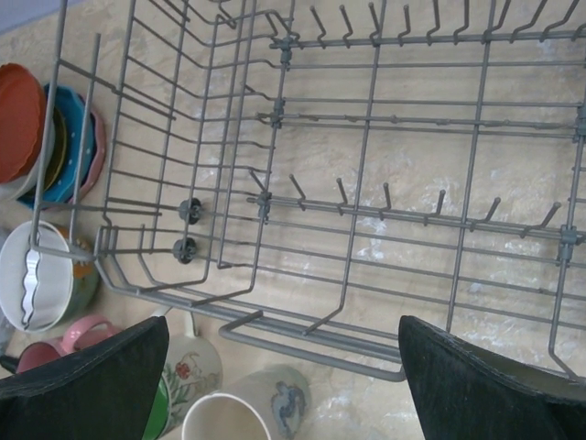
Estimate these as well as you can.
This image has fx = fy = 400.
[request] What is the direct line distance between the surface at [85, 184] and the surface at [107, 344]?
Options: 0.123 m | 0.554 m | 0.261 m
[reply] 0.554 m
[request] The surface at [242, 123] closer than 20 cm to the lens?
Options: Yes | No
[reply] No
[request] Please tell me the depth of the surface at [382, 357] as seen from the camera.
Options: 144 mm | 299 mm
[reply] 299 mm
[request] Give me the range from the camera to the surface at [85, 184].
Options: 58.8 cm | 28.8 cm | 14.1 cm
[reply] 58.8 cm
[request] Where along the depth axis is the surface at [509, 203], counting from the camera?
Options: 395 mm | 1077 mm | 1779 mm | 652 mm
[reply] 395 mm
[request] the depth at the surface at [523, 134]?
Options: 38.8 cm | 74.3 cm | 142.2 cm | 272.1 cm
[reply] 38.8 cm
